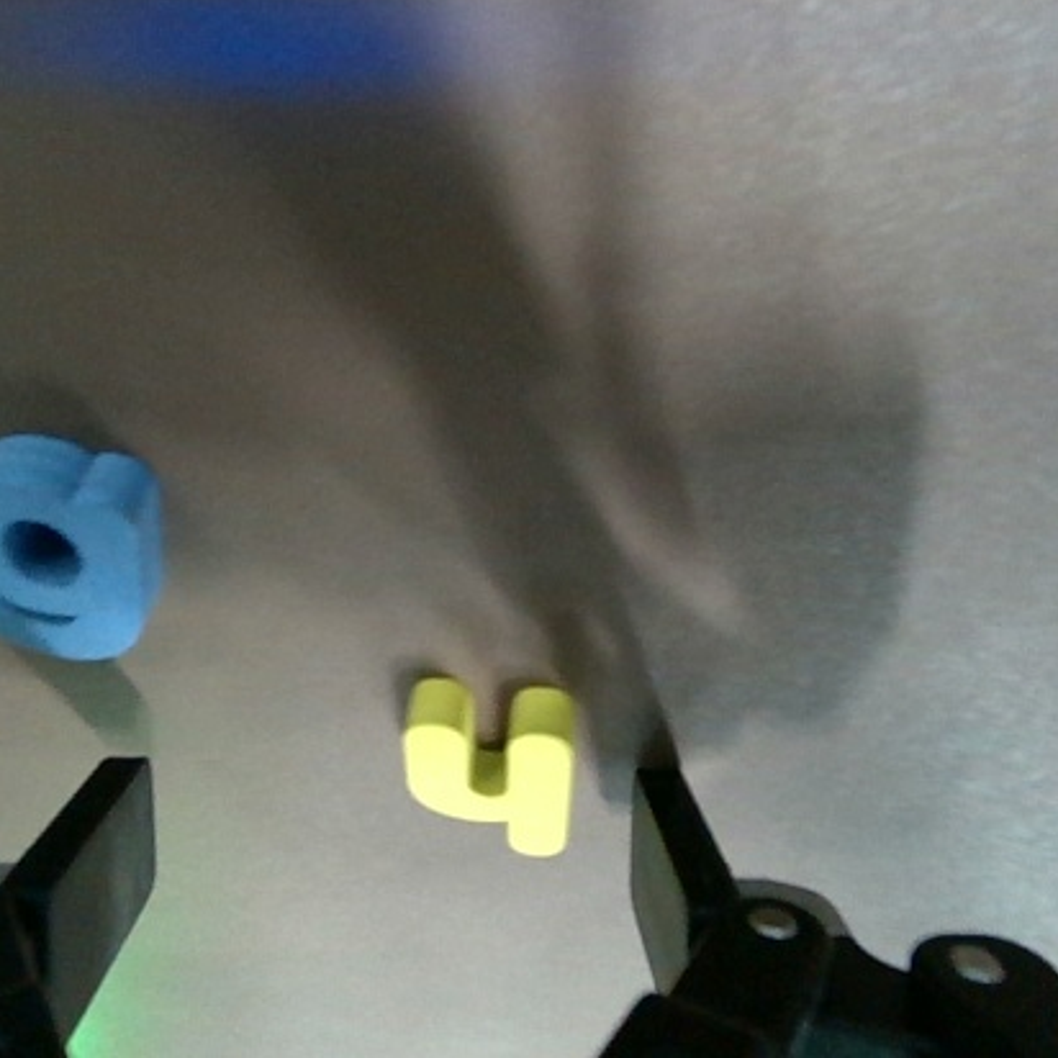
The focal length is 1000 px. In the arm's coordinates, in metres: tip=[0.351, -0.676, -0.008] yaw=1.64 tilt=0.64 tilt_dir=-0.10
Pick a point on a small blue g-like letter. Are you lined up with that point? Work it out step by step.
Small blue g-like letter: pixel (55, 520)
Going straight down, the gripper lands at: (393, 822)
Offset right in the image ≈ -0.034 m
Offset up in the image ≈ 0.076 m
Image right, in the arm's axes = (cos(yaw), sin(yaw)) = (cos(1.64), sin(1.64)) = (-0.069, 0.998)
Image up, in the arm's axes = (-sin(yaw), cos(yaw)) = (-0.998, -0.069)
Move = offset right × image right + offset up × image up = -0.034 × (-0.069, 0.998) + 0.076 × (-0.998, -0.069) = (-0.074, -0.039) m
New position = tip + move = (0.351, -0.676) + (-0.074, -0.039) = (0.277, -0.715) m
Length of the move = √((-0.074)² + (-0.039)²) = 0.084 m
Lined up (within 0.02 m)? 0.084 ≥ 0.02, so no
